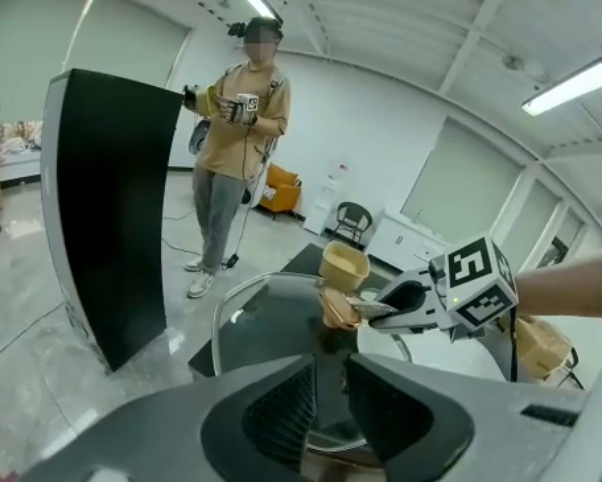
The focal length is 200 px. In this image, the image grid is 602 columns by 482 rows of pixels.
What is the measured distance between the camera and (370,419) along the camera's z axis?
0.243 feet

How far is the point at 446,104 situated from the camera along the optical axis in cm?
227.8

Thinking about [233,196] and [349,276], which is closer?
[349,276]

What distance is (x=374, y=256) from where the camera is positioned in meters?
3.01

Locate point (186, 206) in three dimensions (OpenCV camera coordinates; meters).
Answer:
(-1.474, -0.451, 2.451)

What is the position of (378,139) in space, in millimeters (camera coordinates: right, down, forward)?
(1169, -1634, 2823)

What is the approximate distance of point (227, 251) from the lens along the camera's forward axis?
1871mm

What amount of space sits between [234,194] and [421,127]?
9.880 ft

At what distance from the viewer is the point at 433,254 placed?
2533mm

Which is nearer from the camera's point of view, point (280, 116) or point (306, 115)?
point (280, 116)

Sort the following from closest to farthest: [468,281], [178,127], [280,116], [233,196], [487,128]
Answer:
[468,281]
[280,116]
[233,196]
[487,128]
[178,127]

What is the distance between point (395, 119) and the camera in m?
2.65

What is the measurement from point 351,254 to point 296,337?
364mm

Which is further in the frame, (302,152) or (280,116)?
(302,152)

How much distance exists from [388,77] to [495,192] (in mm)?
2571

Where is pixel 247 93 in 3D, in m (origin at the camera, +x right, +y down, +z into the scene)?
(-0.299, -0.773, 0.926)

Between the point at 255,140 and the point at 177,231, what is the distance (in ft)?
4.36

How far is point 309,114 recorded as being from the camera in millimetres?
3101

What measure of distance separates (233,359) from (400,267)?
119.45 inches

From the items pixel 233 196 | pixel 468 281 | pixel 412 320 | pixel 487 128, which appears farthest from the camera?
pixel 487 128

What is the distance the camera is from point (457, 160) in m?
2.47

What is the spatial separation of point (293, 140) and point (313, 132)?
0.37 m

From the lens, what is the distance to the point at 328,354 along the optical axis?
0.26 m
